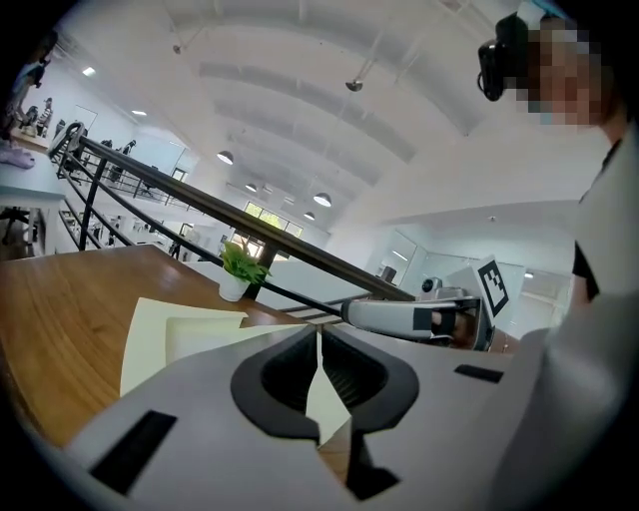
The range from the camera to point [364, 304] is 12 centimetres.
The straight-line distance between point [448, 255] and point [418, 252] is 78 centimetres.
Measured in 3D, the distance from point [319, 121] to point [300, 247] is 350 centimetres.
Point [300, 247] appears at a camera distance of 60 centimetres.
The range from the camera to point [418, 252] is 360 centimetres.
